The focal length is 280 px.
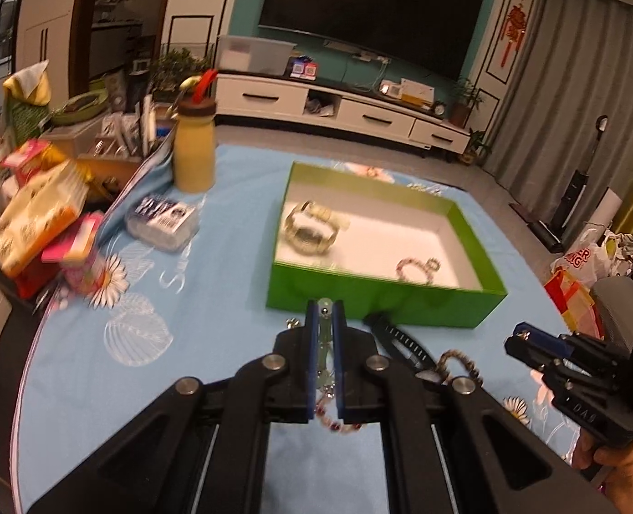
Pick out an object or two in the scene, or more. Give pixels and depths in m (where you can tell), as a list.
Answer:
- black watch (399, 339): 0.286 m
- yellow bottle (193, 148): 0.356 m
- small white pack (162, 221): 0.296 m
- pale green bead necklace (324, 343)

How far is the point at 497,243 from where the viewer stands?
51.3 centimetres

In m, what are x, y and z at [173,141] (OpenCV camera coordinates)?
(-0.218, -0.170, 0.357)

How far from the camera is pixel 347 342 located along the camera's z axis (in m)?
0.091

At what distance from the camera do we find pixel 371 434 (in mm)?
214

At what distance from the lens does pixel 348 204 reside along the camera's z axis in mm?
433

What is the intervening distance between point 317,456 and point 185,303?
19.6cm

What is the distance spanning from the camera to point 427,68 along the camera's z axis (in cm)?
176.0

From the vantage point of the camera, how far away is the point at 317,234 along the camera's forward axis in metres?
0.361

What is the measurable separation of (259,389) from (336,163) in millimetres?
555

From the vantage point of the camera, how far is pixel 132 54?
2242mm

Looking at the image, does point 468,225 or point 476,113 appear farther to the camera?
point 476,113

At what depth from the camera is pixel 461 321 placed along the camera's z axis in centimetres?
31.1

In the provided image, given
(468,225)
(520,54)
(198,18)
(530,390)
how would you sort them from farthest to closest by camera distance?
(520,54) → (198,18) → (468,225) → (530,390)

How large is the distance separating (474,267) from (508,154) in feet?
8.637

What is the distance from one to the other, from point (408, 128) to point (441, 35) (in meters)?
0.911

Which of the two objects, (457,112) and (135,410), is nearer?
(135,410)

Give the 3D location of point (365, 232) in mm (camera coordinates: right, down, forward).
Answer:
(75, -37, 423)
